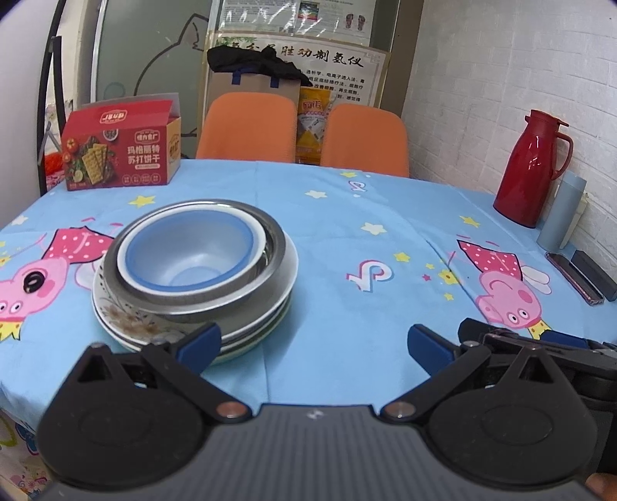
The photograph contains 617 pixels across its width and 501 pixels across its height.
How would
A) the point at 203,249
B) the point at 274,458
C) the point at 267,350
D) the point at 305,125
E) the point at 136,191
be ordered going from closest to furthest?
the point at 274,458 < the point at 267,350 < the point at 203,249 < the point at 136,191 < the point at 305,125

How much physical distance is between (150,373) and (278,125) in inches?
38.57

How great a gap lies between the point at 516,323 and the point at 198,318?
12.69 inches

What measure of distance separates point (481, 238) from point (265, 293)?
41.9cm

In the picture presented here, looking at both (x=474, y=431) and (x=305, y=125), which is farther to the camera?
(x=305, y=125)

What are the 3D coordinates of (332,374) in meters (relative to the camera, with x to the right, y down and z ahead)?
(0.010, 0.086, 0.197)

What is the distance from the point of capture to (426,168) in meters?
1.179

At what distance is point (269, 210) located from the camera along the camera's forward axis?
405 millimetres

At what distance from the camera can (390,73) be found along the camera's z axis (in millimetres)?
1257

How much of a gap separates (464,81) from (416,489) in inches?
47.75

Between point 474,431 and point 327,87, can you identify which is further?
point 327,87

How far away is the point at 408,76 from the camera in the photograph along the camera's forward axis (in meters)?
1.266

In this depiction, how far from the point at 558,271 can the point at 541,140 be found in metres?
0.318

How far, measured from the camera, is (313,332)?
9.02 inches

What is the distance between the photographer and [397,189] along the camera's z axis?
58.2cm

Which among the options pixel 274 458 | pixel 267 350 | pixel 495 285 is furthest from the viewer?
pixel 495 285

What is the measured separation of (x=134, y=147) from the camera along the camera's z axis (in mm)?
382

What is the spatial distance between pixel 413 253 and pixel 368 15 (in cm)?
140.6

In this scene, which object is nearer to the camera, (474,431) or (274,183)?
(474,431)

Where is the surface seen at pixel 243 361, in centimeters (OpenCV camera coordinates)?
(-5.4, 7.6, 19.4)

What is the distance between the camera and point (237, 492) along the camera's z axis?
0.035m

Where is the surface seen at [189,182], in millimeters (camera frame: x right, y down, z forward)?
(-229, -132, 461)

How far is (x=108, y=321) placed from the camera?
0.150 m
